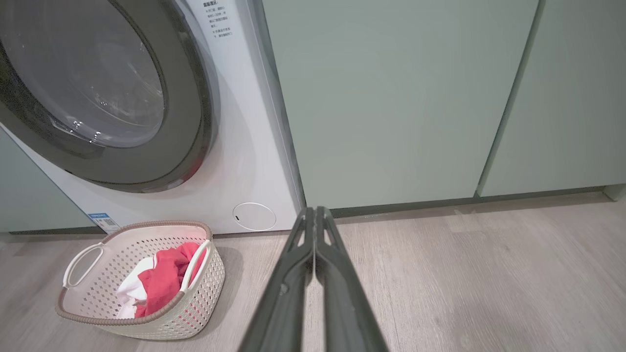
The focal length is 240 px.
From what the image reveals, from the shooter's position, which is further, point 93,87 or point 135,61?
point 93,87

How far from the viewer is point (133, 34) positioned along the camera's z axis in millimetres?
380

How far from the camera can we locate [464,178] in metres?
0.565

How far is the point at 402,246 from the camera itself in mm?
630

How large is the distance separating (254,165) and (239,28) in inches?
10.20

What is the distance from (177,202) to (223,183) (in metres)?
0.156

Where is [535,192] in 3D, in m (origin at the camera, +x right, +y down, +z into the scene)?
(0.568, -0.010, 0.596)

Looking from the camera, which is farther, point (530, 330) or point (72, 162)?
point (72, 162)

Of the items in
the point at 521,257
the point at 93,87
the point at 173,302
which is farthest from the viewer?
the point at 521,257

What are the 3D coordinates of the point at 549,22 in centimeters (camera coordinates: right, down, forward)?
(37.7, -28.0, 35.5)

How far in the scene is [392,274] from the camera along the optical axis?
57.2 cm

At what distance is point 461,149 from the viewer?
51.4 centimetres

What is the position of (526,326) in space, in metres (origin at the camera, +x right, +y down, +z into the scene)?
(0.410, 0.252, 0.442)

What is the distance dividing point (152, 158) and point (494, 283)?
78.4 centimetres

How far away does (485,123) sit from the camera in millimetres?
474

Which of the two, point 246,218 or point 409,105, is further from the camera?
point 246,218

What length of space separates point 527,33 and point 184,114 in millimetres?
598

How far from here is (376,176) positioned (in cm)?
56.7

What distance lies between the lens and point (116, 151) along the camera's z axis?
0.509 meters

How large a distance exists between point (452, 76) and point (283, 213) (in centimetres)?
47.5

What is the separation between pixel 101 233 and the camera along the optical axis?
2.774 feet

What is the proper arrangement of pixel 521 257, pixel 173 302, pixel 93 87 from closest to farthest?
pixel 173 302 → pixel 93 87 → pixel 521 257

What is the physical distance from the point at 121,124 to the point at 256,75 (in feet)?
1.160
